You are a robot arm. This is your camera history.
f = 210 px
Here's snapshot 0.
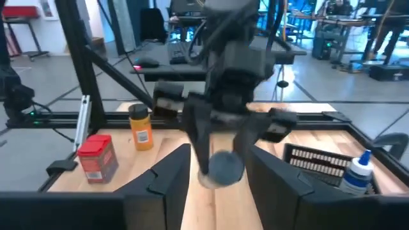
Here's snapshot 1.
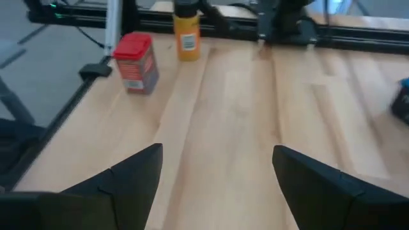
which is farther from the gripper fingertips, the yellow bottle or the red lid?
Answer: yellow bottle
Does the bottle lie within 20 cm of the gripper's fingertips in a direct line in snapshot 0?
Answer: no
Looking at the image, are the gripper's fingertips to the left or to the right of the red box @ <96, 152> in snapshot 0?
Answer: right
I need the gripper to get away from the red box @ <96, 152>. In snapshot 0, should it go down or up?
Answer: up
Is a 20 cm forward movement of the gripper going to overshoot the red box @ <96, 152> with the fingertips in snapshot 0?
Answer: no
